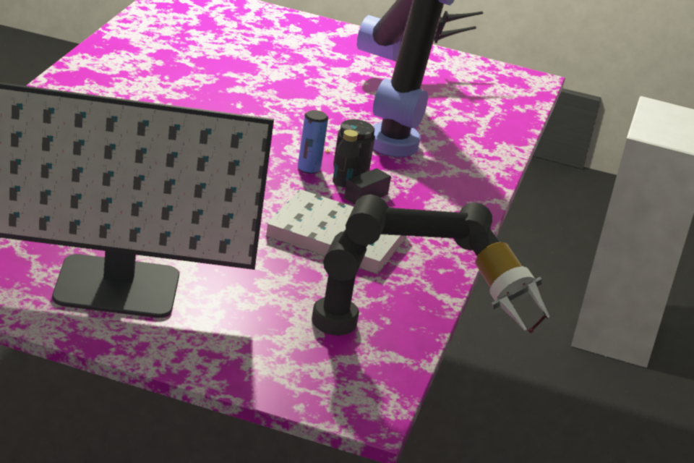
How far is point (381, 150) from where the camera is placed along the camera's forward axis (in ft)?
10.879

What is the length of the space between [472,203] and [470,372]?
1.582 m

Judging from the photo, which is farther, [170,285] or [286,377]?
[170,285]

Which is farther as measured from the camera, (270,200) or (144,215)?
(270,200)

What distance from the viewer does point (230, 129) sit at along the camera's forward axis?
8.310ft

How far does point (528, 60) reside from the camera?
5.366 metres

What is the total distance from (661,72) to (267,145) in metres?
3.027

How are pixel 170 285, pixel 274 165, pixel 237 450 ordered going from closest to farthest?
pixel 170 285, pixel 274 165, pixel 237 450

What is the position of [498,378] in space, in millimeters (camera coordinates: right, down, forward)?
(444, 431, 4247)

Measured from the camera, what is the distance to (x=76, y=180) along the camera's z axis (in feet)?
8.495

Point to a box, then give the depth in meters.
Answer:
[367, 185], 3.088 meters

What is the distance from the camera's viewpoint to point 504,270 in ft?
8.650

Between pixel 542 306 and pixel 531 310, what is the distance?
1.987m

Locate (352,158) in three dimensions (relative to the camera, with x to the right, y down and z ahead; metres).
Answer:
(0.012, -0.157, 3.130)

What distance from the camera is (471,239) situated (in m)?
2.703

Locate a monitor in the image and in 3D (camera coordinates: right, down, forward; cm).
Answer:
[129, 191], at (-39.0, -7.2, 259.9)

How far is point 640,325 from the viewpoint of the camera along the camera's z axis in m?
4.336

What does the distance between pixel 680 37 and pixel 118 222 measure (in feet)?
10.127

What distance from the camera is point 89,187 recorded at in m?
2.597
